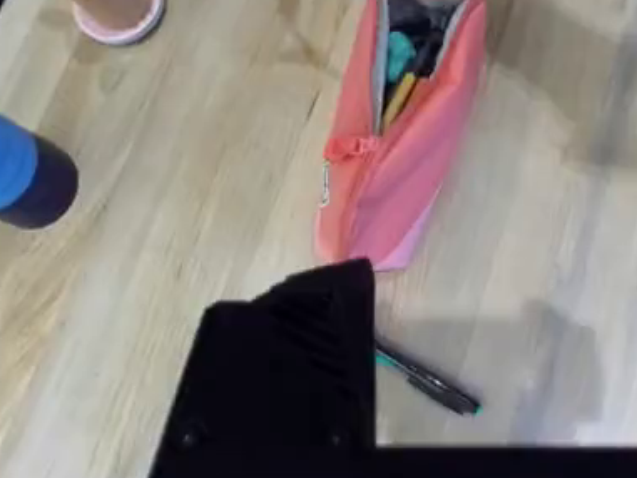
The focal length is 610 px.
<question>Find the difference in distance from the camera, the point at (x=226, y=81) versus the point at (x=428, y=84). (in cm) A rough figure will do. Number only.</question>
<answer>12</answer>
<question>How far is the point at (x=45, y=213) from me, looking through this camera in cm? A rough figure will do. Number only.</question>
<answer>52</answer>
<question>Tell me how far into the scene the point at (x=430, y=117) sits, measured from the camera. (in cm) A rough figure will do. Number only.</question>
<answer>41</answer>
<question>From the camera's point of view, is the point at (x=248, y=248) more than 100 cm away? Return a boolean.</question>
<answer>false</answer>
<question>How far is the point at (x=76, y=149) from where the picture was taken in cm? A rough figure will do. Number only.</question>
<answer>55</answer>
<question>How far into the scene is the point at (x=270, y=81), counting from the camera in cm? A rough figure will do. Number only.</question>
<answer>53</answer>
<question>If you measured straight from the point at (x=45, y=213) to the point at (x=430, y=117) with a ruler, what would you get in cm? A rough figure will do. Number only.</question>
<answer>32</answer>
